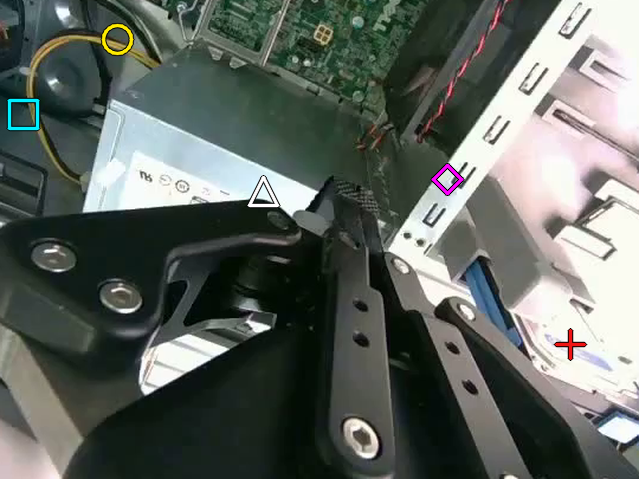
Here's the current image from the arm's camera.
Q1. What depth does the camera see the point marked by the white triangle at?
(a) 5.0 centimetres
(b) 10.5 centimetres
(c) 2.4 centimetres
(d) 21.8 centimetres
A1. (d) 21.8 centimetres

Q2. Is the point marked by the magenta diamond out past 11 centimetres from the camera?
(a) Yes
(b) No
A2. (a) Yes

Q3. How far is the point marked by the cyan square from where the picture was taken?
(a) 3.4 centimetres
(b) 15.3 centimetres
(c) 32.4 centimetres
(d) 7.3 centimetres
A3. (c) 32.4 centimetres

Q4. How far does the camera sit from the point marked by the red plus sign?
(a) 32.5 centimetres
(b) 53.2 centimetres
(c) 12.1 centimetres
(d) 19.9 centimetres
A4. (a) 32.5 centimetres

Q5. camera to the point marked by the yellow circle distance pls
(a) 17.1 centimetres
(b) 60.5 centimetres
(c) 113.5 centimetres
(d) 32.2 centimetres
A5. (d) 32.2 centimetres

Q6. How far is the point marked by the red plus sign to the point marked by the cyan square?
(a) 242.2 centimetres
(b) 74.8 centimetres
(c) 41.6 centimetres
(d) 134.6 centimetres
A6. (c) 41.6 centimetres

